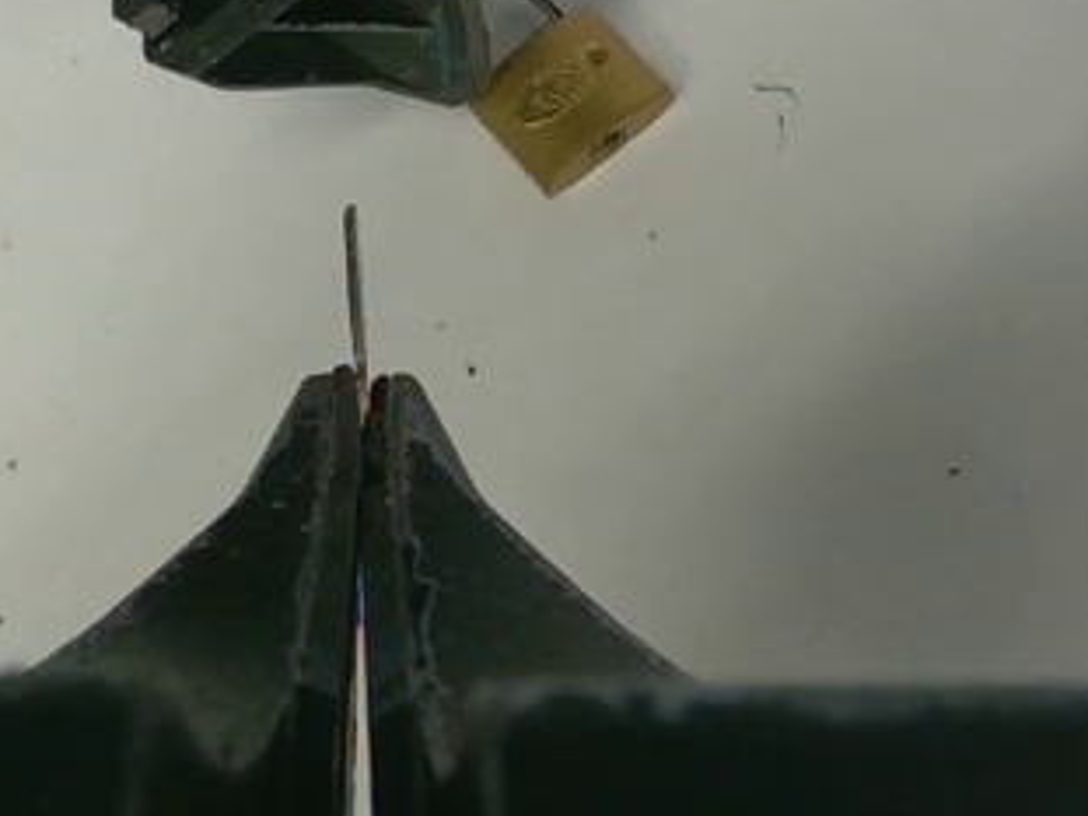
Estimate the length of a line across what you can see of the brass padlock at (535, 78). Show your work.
Physical size ≈ 3.6 cm
Opposite edges: (486, 121), (603, 21)
Apparent size = √((603 - 486)² + (121 - 21)²) = 154 px
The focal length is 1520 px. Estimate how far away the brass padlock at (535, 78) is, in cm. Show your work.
Distance = focal length × physical size / apparent size = 1520 × 3.6 / 154 = 35.5 cm
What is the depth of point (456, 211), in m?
0.353
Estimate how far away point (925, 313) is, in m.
0.314
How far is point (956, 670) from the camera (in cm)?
28.6
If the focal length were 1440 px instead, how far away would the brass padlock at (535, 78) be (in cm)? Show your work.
Distance = focal length × physical size / apparent size = 1440 × 3.6 / 154 = 33.7 cm
